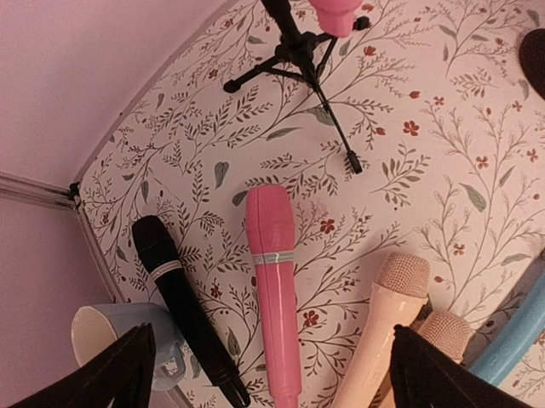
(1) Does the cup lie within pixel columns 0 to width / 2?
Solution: yes
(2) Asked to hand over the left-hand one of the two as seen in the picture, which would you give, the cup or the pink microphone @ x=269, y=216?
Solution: the cup
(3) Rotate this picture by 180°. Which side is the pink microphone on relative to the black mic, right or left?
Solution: left
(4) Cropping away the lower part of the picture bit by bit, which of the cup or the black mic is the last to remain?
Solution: the black mic
